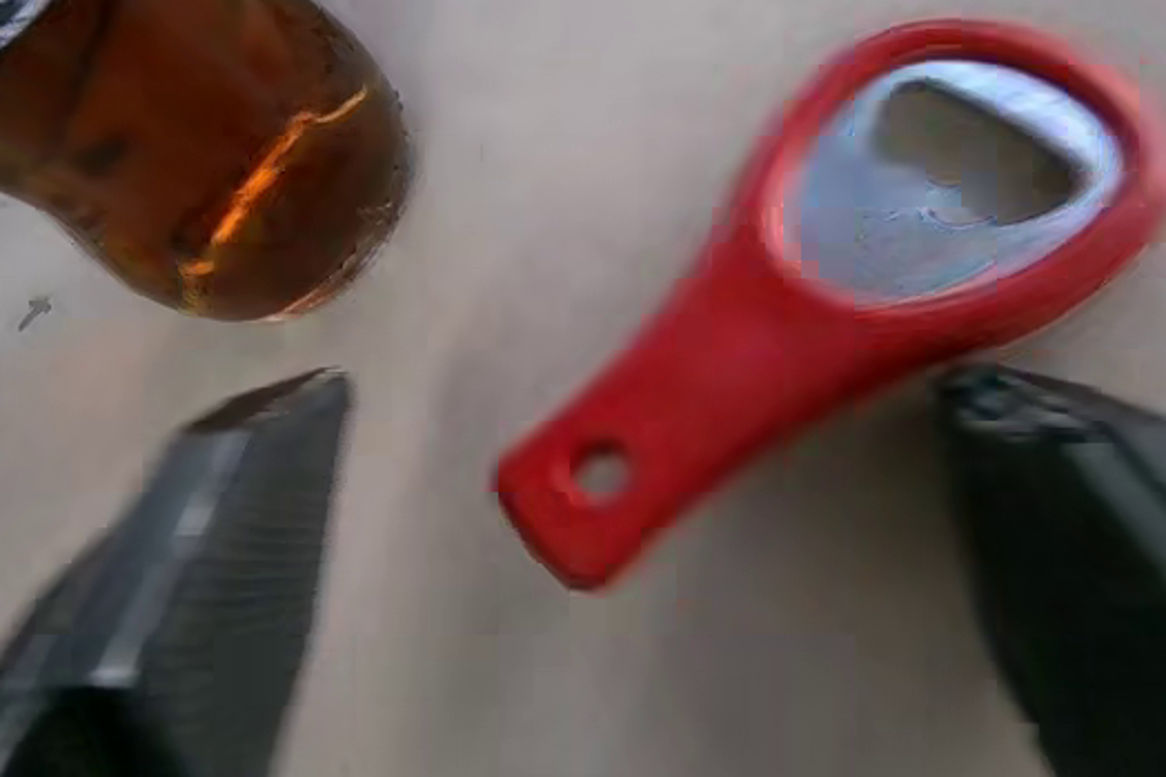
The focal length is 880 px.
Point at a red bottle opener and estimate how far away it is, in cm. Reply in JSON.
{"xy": [844, 274], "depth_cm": 9.9}
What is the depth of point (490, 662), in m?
0.104
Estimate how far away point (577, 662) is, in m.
0.101
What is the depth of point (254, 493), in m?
0.074
